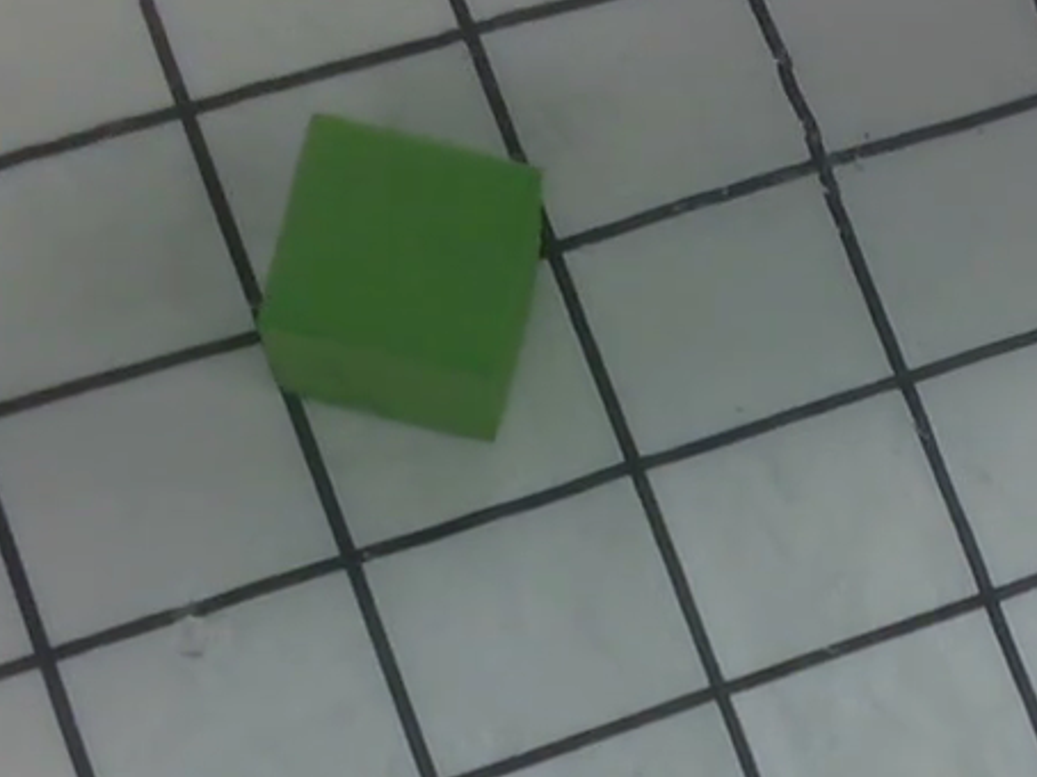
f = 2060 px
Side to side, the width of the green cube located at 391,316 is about 38 mm.
